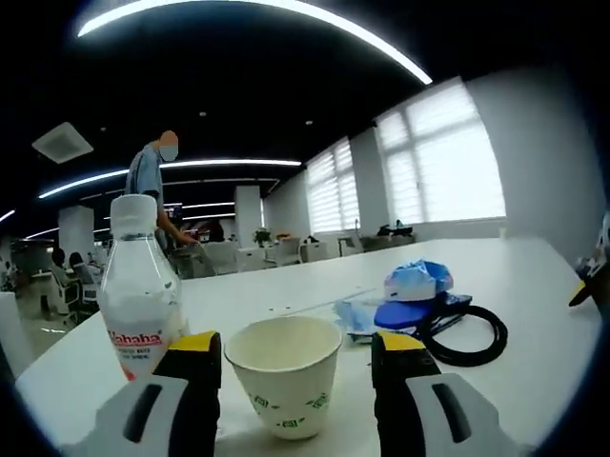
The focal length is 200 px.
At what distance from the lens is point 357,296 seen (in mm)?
430

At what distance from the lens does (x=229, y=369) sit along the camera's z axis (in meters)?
0.194

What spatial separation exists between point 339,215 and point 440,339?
152.14 inches

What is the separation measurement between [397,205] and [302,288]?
2.522 meters

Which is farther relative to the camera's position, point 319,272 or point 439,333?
point 319,272

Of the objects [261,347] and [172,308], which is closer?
[172,308]

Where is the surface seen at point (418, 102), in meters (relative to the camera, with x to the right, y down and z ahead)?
(1.609, -1.917, 1.900)

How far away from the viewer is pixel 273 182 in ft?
18.744

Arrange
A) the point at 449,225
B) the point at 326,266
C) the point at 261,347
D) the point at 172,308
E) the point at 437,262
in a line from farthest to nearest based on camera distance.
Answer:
the point at 449,225
the point at 326,266
the point at 437,262
the point at 261,347
the point at 172,308

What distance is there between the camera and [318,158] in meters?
4.502

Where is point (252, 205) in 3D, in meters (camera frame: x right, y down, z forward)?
(-1.401, -1.069, 5.594)

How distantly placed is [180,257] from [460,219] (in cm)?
287.1

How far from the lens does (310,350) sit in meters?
0.129

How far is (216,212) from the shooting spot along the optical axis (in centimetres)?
536.8

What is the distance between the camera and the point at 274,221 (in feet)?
18.961

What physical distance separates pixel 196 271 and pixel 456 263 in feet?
5.923

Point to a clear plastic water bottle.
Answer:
(142, 290)

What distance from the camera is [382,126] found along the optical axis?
102.76 inches

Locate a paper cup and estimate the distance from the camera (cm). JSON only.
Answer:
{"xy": [287, 373], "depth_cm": 8.6}
